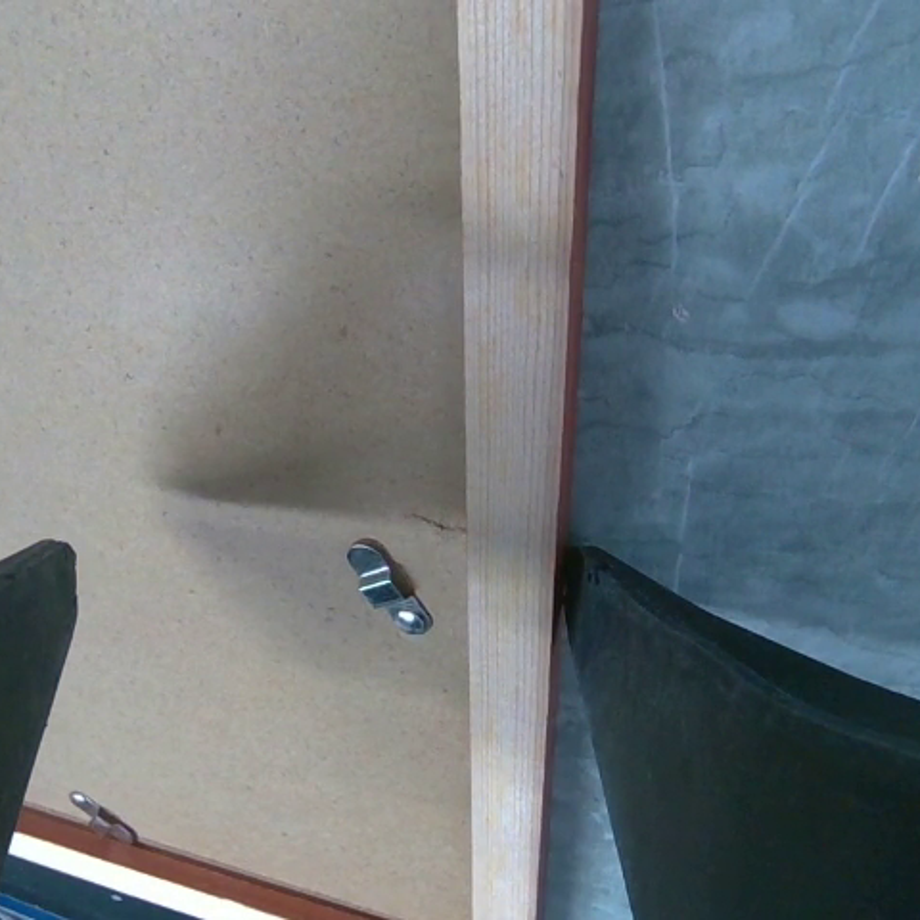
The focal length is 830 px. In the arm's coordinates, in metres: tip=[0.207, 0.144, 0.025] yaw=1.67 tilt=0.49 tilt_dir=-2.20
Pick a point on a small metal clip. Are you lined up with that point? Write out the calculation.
Small metal clip: at (384, 589)
Where the gripper would land: (341, 522)
Gap right in the picture ~ 0.009 m
Gap up in the picture ~ -0.013 m
Picture right, in the arm's axes = (cos(yaw), sin(yaw)) = (cos(1.67), sin(1.67)) = (-0.099, 0.995)
Picture up, in the arm's axes = (-sin(yaw), cos(yaw)) = (-0.995, -0.099)
Move = gap right * picture right + gap up * picture up = 0.009 * (-0.099, 0.995) + (-0.013) * (-0.995, -0.099) = (0.012, 0.010) m
Goal = tip + move = (0.207, 0.144) + (0.012, 0.010) = (0.219, 0.154) m
Length of the move = sqrt(0.012**2 + 0.010**2) = 0.016 m
Lined up (within 0.02 m)? 0.016 < 0.02, so yes
